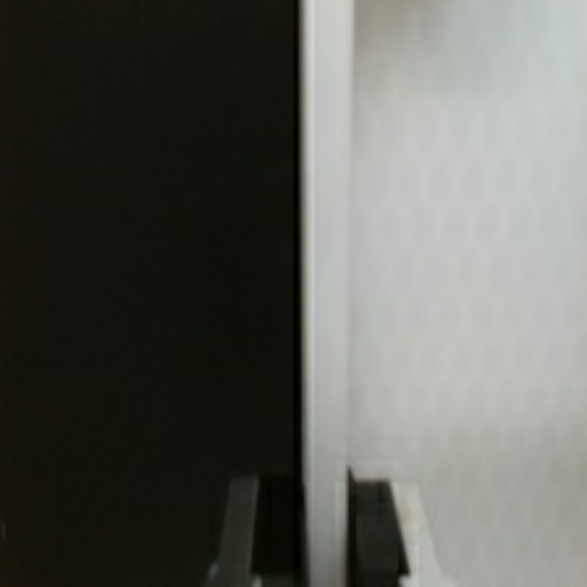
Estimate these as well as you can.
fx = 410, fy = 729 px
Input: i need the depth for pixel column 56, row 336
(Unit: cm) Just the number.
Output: 13.7
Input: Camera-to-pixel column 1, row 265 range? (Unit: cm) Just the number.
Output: 13.5
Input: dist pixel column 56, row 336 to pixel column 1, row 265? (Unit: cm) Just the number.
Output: 2.2
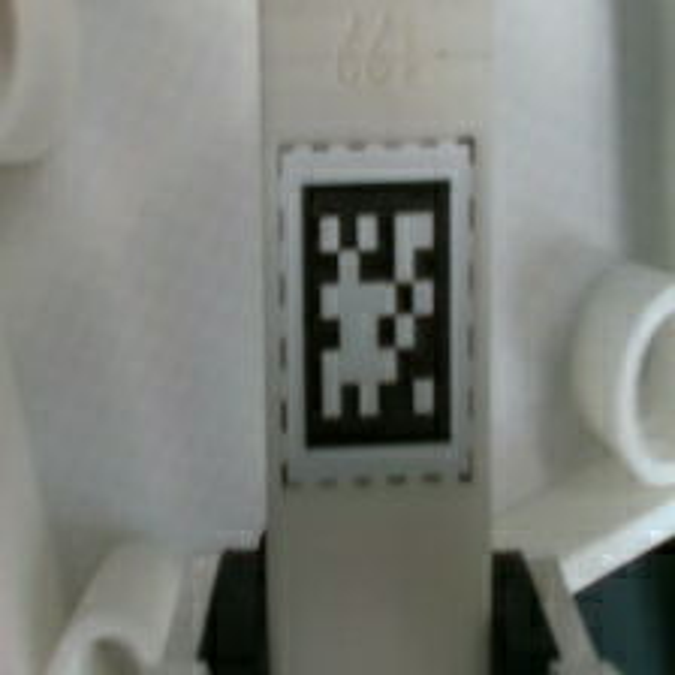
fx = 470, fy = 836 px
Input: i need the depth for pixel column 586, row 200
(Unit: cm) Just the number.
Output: 15.7
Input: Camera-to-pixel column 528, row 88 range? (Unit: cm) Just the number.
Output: 15.2
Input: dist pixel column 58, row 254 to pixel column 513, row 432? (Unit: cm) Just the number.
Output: 15.0
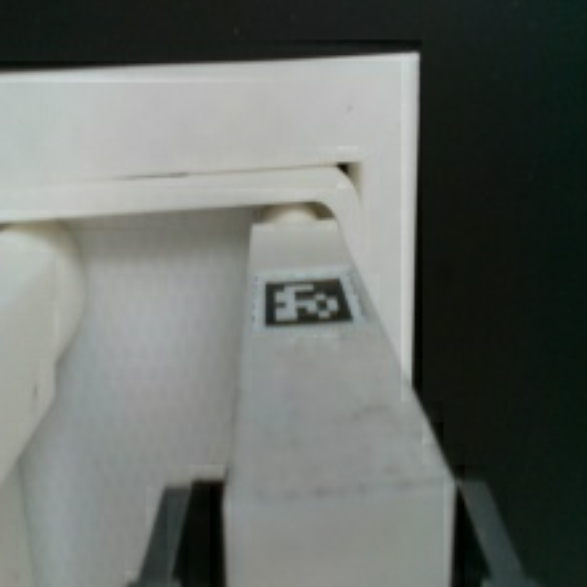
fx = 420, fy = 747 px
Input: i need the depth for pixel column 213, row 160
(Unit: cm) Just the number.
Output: 14.9
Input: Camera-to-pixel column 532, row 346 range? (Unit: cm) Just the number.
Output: 20.1
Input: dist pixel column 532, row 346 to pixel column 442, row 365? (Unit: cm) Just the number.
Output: 4.4
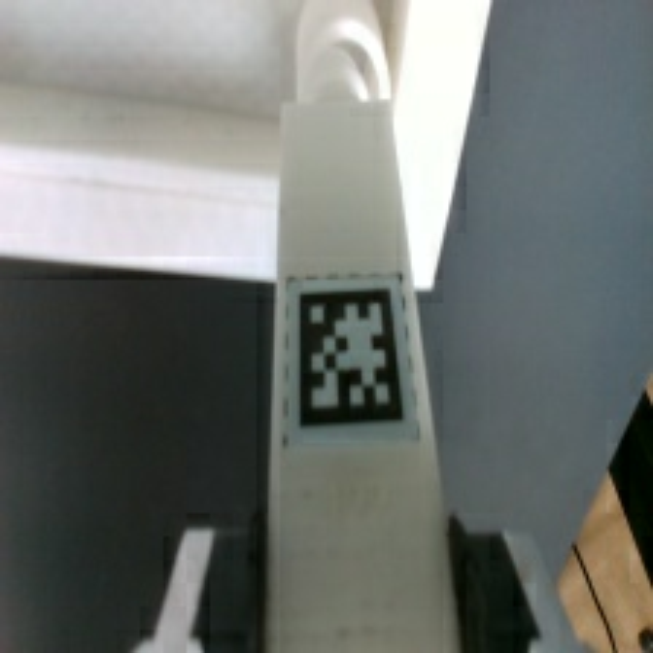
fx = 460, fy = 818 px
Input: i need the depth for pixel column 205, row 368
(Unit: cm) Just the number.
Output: 24.1
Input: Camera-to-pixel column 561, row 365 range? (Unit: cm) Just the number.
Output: 26.0
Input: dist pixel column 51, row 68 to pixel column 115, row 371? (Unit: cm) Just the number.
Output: 9.3
